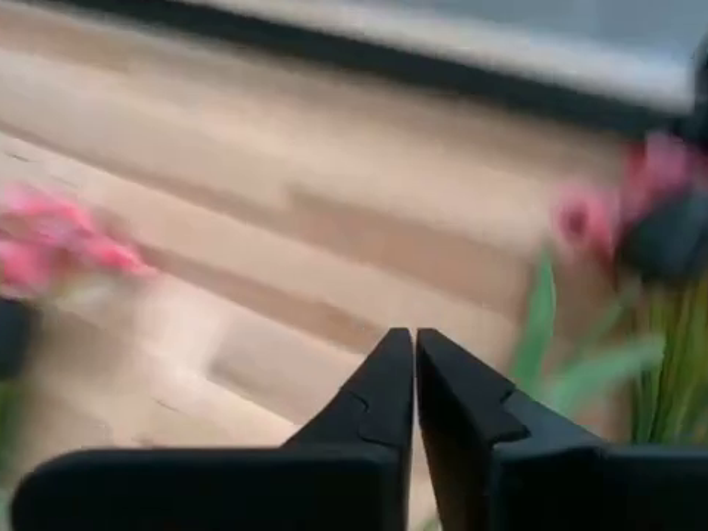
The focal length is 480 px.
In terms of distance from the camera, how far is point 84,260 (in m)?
0.303

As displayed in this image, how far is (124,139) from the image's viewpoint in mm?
316

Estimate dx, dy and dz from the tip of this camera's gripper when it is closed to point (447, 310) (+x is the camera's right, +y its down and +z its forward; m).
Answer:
(0.033, 0.004, 0.133)

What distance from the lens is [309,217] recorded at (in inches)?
10.70

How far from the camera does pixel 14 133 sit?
341 mm

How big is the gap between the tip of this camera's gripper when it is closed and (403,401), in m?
0.040

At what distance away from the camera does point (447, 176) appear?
0.841 ft

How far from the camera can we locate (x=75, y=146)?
0.325 m

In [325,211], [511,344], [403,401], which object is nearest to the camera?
[403,401]

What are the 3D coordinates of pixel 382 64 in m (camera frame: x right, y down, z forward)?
(0.017, -0.115, 0.273)

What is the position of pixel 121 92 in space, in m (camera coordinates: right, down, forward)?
(-0.155, -0.116, 0.325)

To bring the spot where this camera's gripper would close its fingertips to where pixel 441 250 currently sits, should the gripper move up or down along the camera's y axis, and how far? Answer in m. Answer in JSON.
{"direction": "up", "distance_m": 0.027}

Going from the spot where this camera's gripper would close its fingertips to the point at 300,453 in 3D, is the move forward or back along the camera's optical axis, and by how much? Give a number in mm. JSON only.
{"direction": "back", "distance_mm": 73}

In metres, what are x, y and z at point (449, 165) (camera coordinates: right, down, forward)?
(0.052, -0.054, 0.257)

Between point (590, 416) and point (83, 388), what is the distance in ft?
0.910

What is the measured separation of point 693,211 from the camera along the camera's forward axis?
18.9cm

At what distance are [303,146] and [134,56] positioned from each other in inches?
5.76

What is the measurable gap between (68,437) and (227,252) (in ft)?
0.465

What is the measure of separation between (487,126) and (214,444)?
0.742ft

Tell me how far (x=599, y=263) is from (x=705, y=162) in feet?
0.199

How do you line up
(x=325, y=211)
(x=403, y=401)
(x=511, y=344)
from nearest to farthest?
(x=403, y=401) → (x=511, y=344) → (x=325, y=211)

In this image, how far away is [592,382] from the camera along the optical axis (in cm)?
21.8

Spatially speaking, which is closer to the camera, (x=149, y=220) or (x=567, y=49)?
(x=567, y=49)

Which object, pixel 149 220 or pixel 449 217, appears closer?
pixel 449 217

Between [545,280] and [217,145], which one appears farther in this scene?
[217,145]

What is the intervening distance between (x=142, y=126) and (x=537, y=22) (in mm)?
249

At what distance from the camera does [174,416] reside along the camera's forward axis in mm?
268
